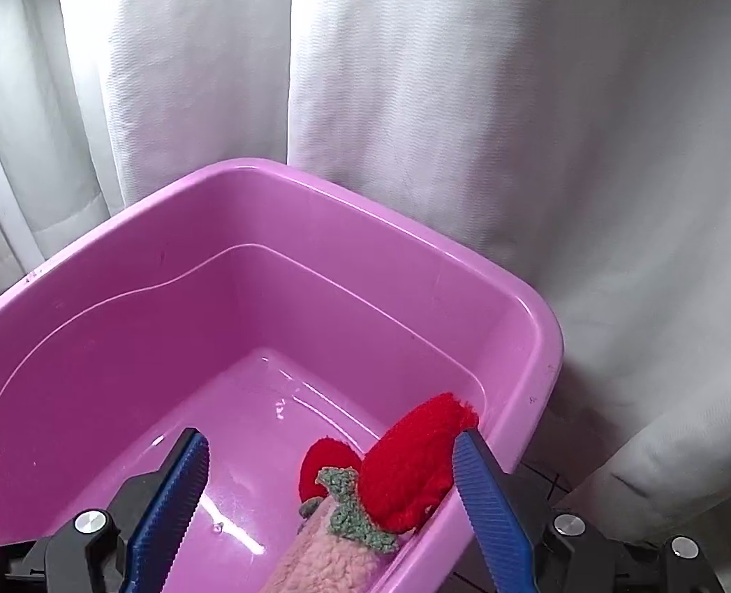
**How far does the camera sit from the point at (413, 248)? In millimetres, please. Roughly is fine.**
236 millimeters.

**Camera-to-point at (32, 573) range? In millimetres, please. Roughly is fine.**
52 millimeters.

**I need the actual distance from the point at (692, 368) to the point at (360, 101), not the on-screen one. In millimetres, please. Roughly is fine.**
252 millimeters.

